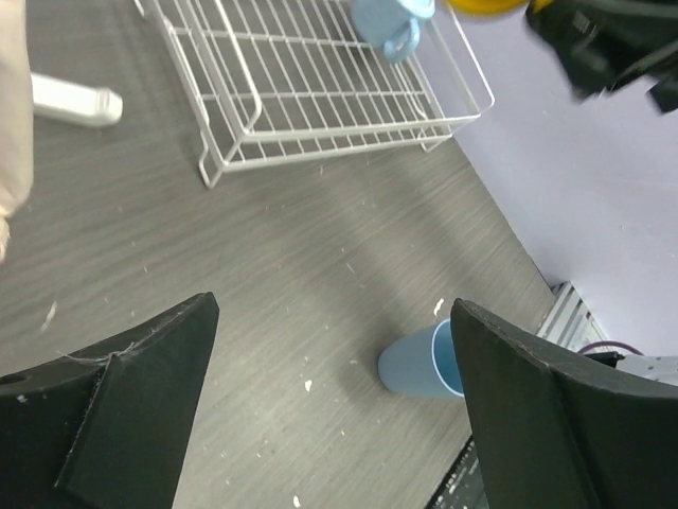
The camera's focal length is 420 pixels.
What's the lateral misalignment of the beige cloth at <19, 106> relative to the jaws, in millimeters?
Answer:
145 millimeters to the left
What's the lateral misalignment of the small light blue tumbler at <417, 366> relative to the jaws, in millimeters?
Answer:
81 millimeters to the right
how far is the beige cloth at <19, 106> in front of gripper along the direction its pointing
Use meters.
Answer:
~0.090 meters
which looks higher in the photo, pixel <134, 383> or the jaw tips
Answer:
the jaw tips
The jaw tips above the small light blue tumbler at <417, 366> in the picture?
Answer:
yes
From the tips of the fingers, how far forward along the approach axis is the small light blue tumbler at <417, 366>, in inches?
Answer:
~3.9 inches
